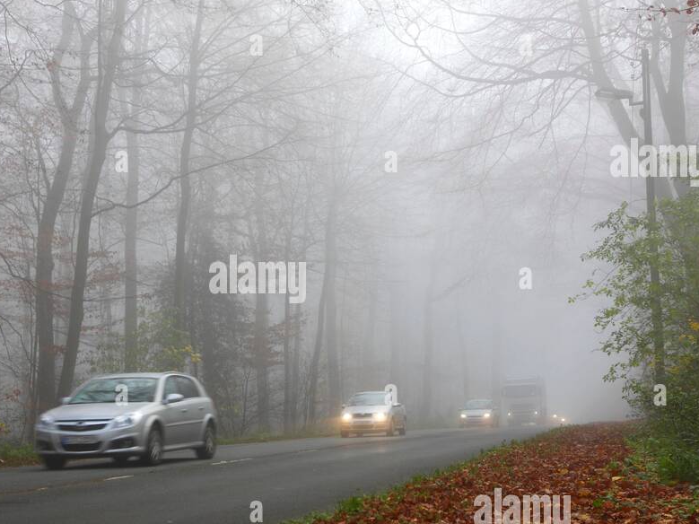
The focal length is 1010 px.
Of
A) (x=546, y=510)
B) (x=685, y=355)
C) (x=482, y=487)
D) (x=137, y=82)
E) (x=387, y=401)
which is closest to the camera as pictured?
(x=546, y=510)

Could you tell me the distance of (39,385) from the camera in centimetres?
3055

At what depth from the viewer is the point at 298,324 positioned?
46.4m

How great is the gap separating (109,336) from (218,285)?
6.17 m

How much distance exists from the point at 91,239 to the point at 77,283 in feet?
98.0

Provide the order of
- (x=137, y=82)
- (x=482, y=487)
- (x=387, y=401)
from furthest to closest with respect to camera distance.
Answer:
1. (x=387, y=401)
2. (x=137, y=82)
3. (x=482, y=487)

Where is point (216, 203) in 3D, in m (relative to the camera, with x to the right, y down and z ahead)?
(-5.70, -2.52, 43.41)

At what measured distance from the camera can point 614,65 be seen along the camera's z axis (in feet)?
110

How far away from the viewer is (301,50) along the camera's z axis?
35.9 m

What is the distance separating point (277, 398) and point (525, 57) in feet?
117

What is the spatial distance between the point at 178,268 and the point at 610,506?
82.3 feet

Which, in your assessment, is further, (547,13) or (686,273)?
(547,13)

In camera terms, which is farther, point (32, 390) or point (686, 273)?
point (32, 390)

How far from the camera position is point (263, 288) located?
133 ft

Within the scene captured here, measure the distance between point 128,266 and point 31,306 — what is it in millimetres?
4551

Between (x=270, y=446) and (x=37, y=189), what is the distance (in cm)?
1190

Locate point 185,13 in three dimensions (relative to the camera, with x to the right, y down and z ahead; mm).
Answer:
(-5830, -8773, 36100)

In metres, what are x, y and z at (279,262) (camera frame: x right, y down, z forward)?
(-2.96, 0.02, 42.76)

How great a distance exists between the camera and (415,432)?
131 feet

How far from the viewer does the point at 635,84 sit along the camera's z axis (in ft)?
118

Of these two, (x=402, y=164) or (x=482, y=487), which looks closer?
(x=482, y=487)

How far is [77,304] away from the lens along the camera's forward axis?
27.1 meters

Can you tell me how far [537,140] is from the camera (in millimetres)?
34007
